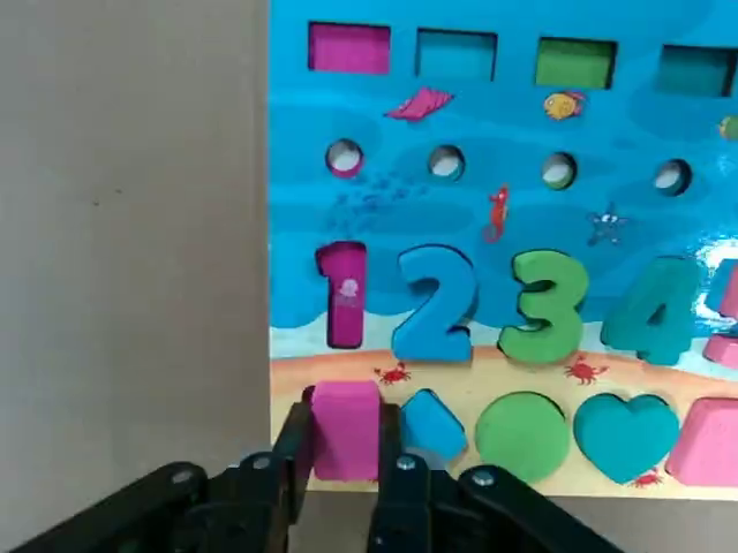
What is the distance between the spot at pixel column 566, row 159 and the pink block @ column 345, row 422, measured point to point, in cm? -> around 11.5 cm
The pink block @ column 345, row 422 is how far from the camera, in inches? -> around 5.9 in
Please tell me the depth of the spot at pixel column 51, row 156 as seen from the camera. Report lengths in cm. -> around 14.9 cm
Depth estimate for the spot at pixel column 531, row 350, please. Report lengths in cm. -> around 15.7 cm
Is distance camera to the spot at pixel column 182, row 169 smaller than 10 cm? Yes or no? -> no
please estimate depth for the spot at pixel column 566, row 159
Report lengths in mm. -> around 149 mm
